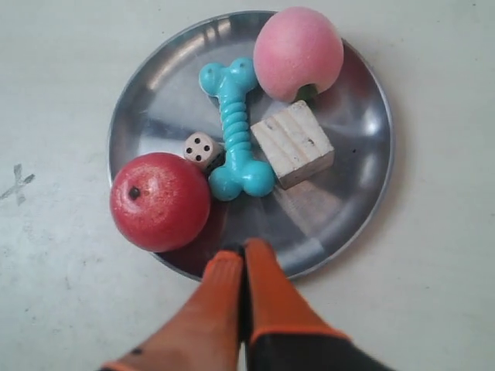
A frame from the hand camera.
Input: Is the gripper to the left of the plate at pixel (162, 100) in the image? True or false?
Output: false
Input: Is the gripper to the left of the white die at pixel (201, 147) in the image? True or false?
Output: false
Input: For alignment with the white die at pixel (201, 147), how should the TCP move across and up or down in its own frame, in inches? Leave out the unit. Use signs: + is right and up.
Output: [-1.4, -1.0]
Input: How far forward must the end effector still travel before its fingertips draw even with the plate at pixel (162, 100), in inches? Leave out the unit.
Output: 11.2
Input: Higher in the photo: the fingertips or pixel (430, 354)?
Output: the fingertips
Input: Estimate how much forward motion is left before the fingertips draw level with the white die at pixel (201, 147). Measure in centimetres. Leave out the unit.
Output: 21.6
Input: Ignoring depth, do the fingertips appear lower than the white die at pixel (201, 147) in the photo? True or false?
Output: true
